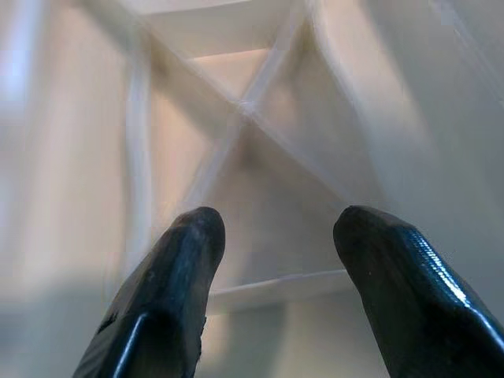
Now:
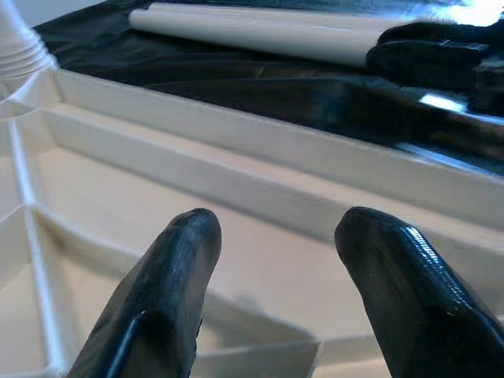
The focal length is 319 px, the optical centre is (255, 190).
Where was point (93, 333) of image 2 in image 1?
on the gripper
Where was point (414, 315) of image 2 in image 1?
on the gripper
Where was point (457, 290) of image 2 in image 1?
on the gripper
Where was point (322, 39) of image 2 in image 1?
out of view
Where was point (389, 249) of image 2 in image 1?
on the gripper
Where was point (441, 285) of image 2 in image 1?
on the gripper
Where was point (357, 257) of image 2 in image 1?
on the gripper
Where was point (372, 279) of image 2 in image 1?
on the gripper
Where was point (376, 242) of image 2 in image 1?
on the gripper
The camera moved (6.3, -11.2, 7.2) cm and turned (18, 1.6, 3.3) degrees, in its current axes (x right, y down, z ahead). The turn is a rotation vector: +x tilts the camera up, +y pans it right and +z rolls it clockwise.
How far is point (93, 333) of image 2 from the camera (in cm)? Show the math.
In image 1: it moves with the camera, so can't triangulate
Estimated depth: about 6.0 cm
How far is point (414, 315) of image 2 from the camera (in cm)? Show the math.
In image 1: it moves with the camera, so can't triangulate
Estimated depth: about 6.2 cm
